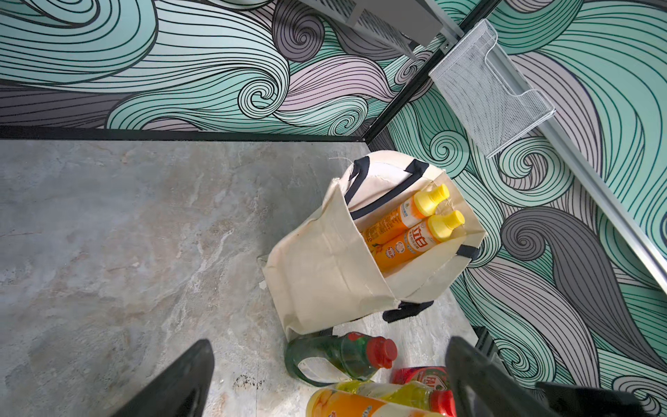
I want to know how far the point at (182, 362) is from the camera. Close to 78 millimetres.
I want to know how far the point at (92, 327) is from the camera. Close to 287 millimetres.
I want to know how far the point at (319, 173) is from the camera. Close to 651 millimetres.
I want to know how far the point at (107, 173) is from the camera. Close to 369 millimetres.
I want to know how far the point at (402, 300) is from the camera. Close to 263 millimetres.
